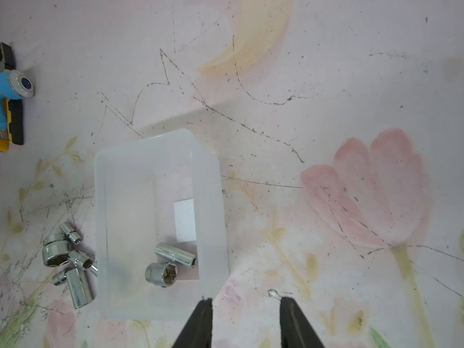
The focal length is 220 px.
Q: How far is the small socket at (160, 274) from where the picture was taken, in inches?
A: 9.1 in.
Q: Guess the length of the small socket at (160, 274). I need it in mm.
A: 34 mm.
